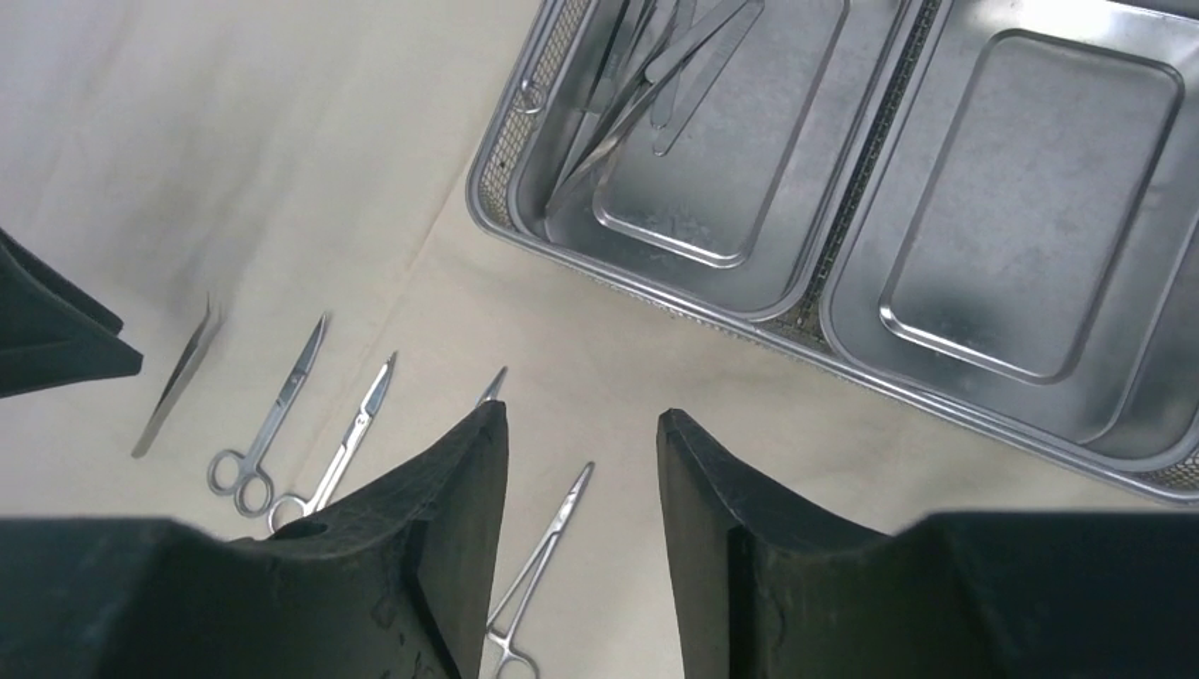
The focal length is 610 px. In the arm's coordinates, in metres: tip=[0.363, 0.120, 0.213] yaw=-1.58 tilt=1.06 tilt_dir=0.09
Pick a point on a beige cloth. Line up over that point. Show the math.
Beige cloth: at (243, 135)
Going straight down, the gripper lands at: (647, 439)
Error right in the image ≈ -0.271 m
Error up in the image ≈ 0.209 m
Image right, in the arm's axes = (cos(yaw), sin(yaw)) = (cos(-1.58), sin(-1.58)) = (-0.009, -1.000)
Image up, in the arm's axes = (-sin(yaw), cos(yaw)) = (1.000, -0.009)
Move = error right * image right + error up * image up = -0.271 * (-0.009, -1.000) + 0.209 * (1.000, -0.009) = (0.211, 0.269) m
New position = tip + move = (0.363, 0.120) + (0.211, 0.269) = (0.574, 0.389) m
Distance to move = sqrt(0.211^2 + 0.269^2) = 0.342 m
Already lined up (within 0.02 m)? 0.342 >= 0.02, so no
